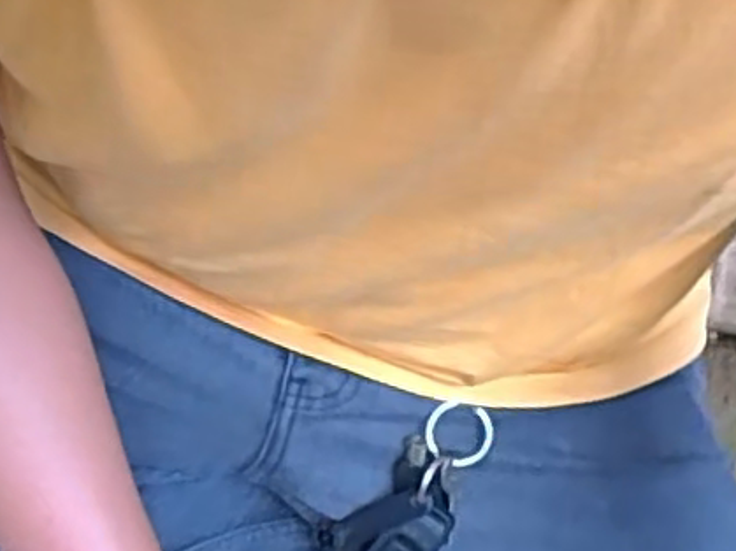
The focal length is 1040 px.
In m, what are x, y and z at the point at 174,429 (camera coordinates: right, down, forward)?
(-0.097, 0.077, 0.517)

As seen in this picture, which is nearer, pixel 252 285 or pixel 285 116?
pixel 285 116

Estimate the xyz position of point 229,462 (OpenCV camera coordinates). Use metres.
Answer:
(-0.071, 0.096, 0.528)

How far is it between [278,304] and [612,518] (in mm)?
205

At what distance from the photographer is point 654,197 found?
13.14 inches

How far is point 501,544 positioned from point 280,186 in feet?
0.865

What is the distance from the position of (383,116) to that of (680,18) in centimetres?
8.5

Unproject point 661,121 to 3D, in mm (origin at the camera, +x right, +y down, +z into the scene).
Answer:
(78, -41, 290)

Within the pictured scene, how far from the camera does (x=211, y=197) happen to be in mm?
364

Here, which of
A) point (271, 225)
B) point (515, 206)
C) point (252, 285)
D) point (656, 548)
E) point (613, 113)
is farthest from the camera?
point (656, 548)

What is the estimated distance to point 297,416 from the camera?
50.5 cm

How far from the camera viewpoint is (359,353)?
508 mm

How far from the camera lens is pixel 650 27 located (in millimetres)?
253

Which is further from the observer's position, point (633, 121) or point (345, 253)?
point (345, 253)

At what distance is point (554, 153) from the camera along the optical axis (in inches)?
12.16

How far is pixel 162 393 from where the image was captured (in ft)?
1.661

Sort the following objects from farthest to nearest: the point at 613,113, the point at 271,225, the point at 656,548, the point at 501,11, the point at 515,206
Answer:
the point at 656,548
the point at 271,225
the point at 515,206
the point at 613,113
the point at 501,11

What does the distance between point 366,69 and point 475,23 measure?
0.034 meters

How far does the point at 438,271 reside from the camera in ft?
1.323

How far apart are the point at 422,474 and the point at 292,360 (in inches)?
3.27

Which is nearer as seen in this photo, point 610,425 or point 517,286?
point 517,286

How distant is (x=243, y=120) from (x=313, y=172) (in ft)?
0.127

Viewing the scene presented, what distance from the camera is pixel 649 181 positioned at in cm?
32.3
